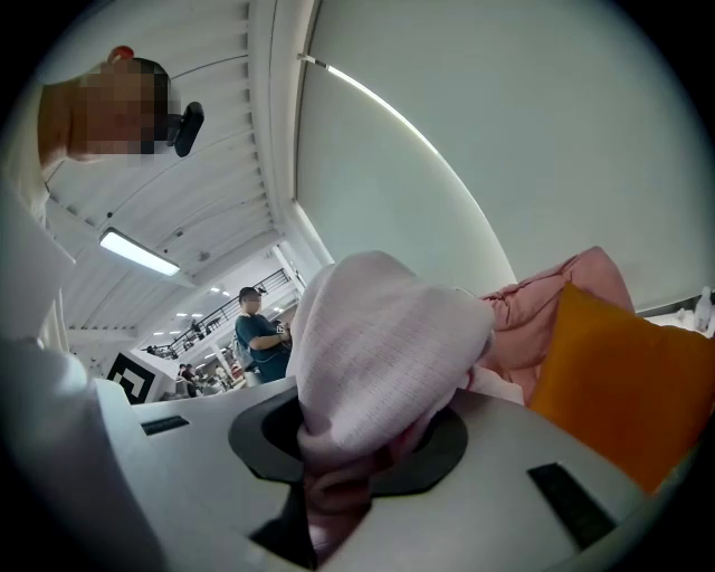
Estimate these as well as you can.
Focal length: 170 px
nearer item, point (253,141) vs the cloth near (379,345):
The cloth near (379,345).
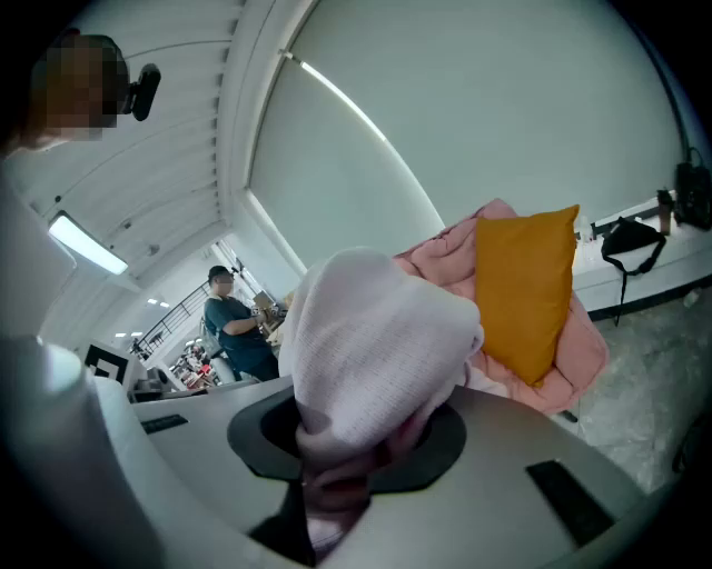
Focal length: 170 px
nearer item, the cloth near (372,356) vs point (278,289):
The cloth near (372,356).
